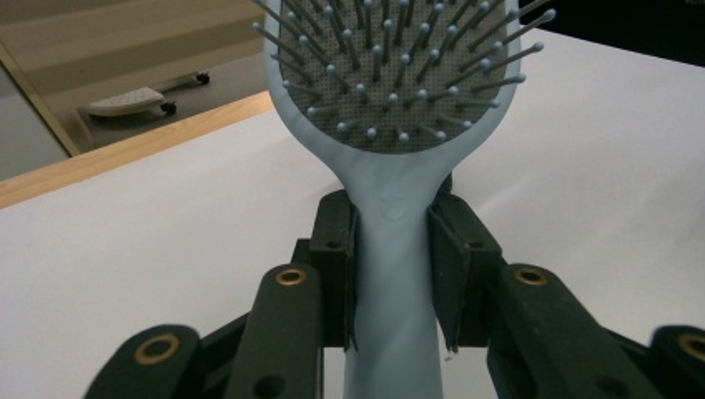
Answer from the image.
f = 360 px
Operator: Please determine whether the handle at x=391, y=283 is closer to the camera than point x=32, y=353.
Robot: yep
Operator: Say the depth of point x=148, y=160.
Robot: Maybe 33.9 centimeters.
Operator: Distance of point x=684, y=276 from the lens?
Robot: Roughly 20.5 centimeters from the viewpoint.
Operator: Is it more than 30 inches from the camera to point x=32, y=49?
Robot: yep
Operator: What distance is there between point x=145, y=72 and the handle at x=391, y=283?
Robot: Best guess: 141.6 centimeters.
